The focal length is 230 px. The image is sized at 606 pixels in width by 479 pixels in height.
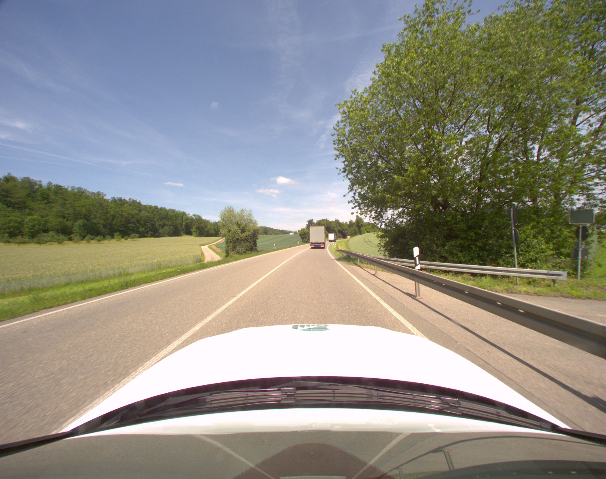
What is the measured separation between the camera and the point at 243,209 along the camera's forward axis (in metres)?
38.9

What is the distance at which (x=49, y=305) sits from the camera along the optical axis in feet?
18.3

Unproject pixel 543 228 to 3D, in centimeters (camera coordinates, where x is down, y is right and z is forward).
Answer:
(-46, 1110, 1064)

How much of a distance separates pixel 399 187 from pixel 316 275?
682cm

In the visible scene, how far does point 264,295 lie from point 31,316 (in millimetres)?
4983

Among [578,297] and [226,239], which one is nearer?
[578,297]

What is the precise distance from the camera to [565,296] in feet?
24.2

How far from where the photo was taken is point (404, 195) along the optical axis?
12025mm

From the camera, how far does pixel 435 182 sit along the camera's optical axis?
36.2 feet

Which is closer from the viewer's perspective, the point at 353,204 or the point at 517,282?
the point at 517,282

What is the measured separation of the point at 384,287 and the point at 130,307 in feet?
22.5

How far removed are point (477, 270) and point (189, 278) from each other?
11920mm

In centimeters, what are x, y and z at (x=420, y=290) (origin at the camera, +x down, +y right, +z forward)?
(156, 347, 692)

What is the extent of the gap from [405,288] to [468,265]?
4539mm

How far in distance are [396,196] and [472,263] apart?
475cm

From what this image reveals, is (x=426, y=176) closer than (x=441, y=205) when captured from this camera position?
Yes

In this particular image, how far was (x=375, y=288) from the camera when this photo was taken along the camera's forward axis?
7111 mm

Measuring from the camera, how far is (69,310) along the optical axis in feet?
17.2

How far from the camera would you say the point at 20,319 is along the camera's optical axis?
185 inches

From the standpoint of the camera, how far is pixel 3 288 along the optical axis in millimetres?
15025

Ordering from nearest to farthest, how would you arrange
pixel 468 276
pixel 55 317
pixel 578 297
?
pixel 55 317
pixel 578 297
pixel 468 276

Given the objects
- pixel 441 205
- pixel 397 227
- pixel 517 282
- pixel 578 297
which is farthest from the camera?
pixel 397 227

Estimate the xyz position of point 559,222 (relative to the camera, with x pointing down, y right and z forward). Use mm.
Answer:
(-750, 12147, 10907)
